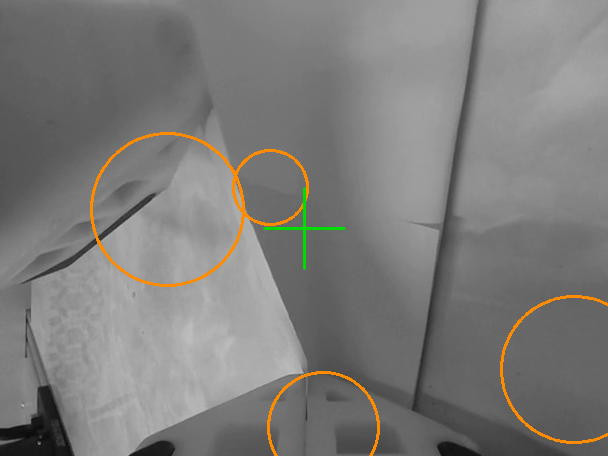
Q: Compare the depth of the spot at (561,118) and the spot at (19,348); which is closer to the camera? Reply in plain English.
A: When the spot at (561,118) and the spot at (19,348) are compared by distance to the camera, the closer is the spot at (561,118).
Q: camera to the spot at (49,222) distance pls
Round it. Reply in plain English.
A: The camera sees the spot at (49,222) at a depth of 7 centimeters.
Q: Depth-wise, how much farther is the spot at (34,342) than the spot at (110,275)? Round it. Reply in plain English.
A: The spot at (34,342) is farther from the camera than the spot at (110,275) by 27 centimeters.
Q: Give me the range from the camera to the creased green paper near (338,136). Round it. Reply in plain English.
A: The distance from the camera to the creased green paper near (338,136) is 9 centimeters.
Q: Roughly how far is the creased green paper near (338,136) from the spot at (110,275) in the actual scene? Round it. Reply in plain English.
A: Going straight from the creased green paper near (338,136) to the spot at (110,275) covers 21 centimeters.
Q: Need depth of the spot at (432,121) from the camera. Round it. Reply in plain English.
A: The photo places the spot at (432,121) at a depth of 8 centimeters.
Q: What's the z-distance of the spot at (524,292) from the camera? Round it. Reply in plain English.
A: The camera is separated from the spot at (524,292) by 6 centimeters.
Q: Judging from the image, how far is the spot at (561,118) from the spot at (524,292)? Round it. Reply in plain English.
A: The Euclidean distance from the spot at (561,118) to the spot at (524,292) measures 3 centimeters.
